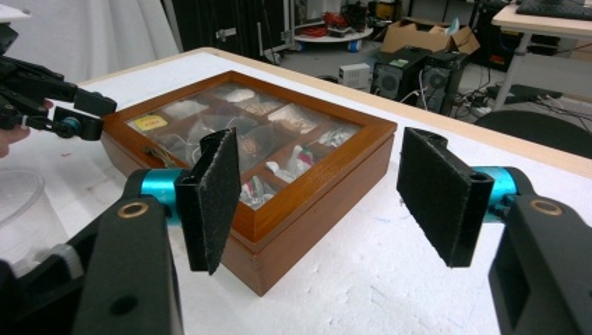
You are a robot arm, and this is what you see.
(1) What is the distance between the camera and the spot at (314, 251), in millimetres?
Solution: 259 millimetres
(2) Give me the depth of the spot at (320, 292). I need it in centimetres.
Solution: 23.0 centimetres
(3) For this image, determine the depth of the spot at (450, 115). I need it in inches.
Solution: 71.5 inches
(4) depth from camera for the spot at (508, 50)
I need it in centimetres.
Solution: 231.5 centimetres
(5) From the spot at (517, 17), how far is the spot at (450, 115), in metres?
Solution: 0.764 metres
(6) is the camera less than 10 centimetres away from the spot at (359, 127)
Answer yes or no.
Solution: No
